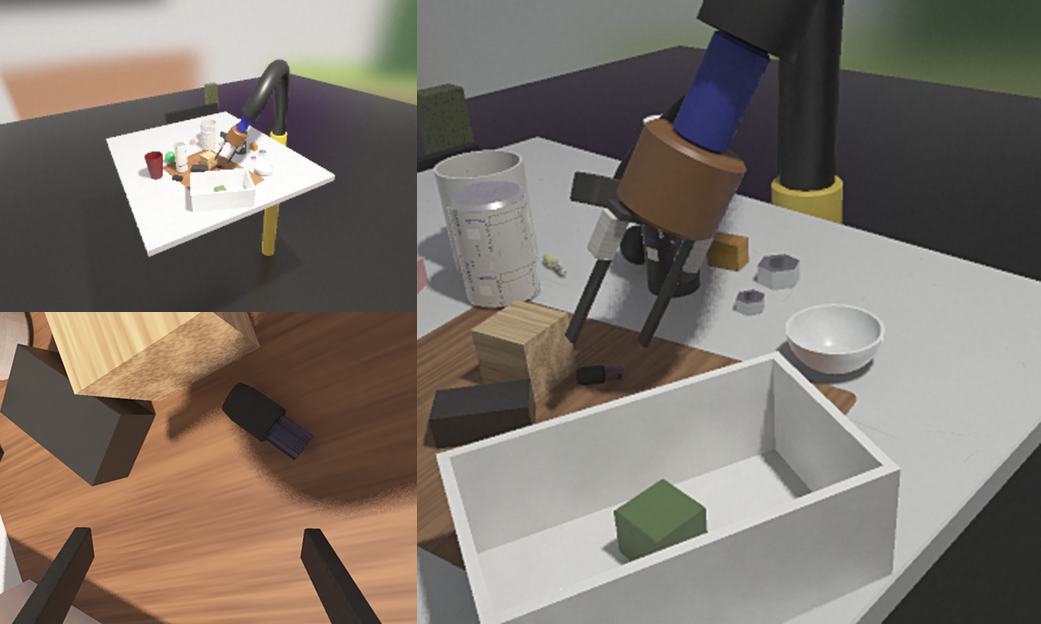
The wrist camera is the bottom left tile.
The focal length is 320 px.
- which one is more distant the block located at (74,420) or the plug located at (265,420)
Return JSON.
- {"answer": "block"}
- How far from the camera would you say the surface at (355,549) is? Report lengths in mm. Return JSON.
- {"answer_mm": 135}
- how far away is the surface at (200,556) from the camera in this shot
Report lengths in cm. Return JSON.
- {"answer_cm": 17}
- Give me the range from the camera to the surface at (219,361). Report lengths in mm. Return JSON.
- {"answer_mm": 137}
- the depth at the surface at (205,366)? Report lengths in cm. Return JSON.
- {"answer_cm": 14}
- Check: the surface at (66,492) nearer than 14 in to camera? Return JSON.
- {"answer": true}
